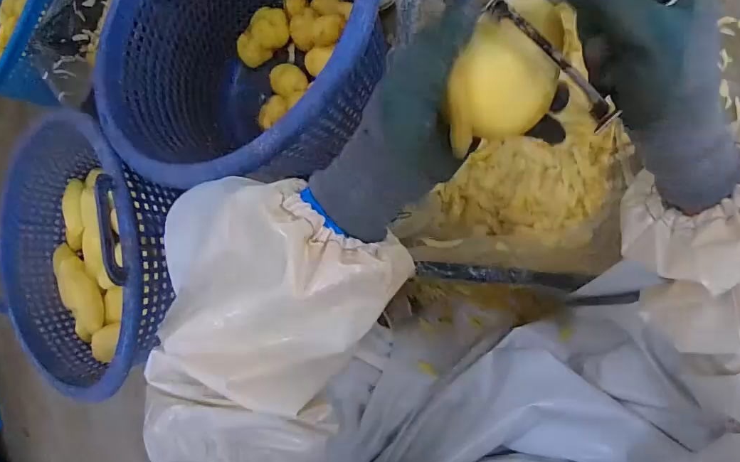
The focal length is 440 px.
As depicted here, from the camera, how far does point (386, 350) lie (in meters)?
0.399

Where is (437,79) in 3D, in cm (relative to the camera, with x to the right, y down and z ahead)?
(3.3, -7.8, 21.5)

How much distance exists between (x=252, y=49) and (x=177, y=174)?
0.411 metres

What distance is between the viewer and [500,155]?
2.104 feet

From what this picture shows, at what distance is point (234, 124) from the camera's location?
85.1 cm

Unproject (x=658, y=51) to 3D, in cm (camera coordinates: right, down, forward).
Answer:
(12.6, -7.9, 15.0)

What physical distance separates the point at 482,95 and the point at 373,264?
0.368 ft

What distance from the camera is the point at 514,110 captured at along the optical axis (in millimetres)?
222

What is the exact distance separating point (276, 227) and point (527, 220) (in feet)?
1.629

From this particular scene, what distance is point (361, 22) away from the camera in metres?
0.429

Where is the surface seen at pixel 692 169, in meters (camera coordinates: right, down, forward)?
(0.159, -0.027, 0.173)

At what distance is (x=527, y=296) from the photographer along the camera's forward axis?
1.886 ft

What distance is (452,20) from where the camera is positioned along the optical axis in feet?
0.651

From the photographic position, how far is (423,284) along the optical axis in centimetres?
73.7

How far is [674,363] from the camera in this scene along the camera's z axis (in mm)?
273

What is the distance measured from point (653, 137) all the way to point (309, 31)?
67.1 centimetres
